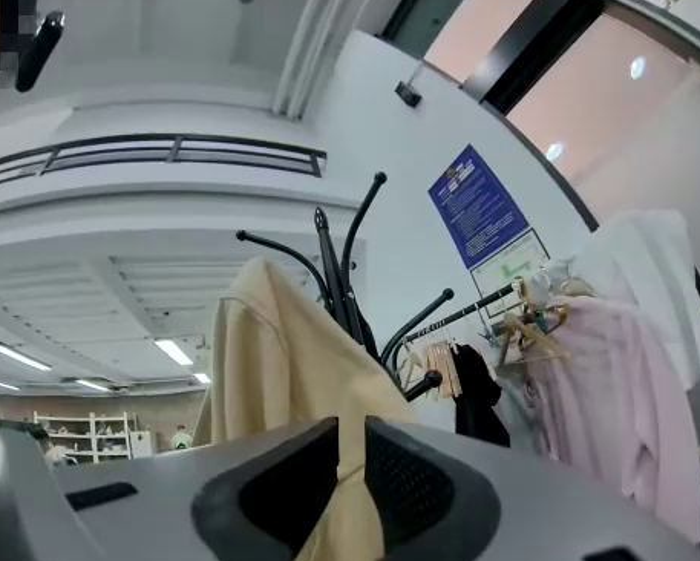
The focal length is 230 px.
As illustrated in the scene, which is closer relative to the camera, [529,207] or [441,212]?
[529,207]

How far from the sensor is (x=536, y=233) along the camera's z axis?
0.633 m

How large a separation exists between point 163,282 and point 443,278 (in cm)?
228.4

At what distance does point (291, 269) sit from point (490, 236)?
1788mm

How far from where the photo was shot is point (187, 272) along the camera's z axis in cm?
179.1

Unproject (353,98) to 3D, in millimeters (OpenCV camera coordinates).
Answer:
(25, -1621, 1808)

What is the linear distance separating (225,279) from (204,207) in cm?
99.5

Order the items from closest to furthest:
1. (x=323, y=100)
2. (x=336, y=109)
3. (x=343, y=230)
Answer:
(x=343, y=230)
(x=336, y=109)
(x=323, y=100)

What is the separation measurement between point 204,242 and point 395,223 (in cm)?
113.3

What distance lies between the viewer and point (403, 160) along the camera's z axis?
1252 mm

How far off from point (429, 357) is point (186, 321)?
2921mm

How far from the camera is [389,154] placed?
137.2 centimetres

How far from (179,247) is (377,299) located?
1.272 meters

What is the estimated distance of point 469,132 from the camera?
0.854m

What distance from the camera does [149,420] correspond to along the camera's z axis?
3.443m

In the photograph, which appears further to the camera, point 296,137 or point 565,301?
point 296,137

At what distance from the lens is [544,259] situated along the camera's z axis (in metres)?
0.609

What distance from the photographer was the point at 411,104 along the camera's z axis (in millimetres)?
1119

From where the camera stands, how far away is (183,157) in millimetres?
1597

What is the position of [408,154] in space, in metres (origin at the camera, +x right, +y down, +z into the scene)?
(0.323, -0.716, 1.215)

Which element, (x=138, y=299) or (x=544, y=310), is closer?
(x=544, y=310)

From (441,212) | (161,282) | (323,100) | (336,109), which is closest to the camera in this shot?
(441,212)

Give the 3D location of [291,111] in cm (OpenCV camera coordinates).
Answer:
(-77.2, -229.1, 274.5)
